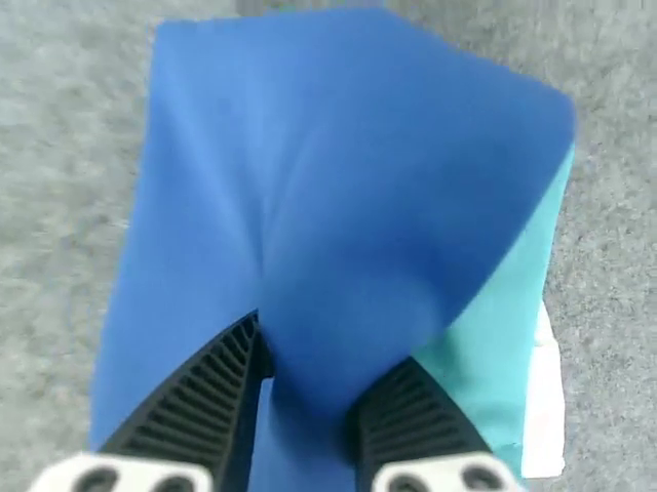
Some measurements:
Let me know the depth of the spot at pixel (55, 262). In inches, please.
8.5

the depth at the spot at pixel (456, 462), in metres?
0.076

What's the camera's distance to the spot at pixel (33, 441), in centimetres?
22.1

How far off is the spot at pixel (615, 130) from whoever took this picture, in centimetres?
24.2

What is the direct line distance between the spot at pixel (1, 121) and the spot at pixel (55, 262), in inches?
2.7

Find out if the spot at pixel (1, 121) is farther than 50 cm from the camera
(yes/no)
No

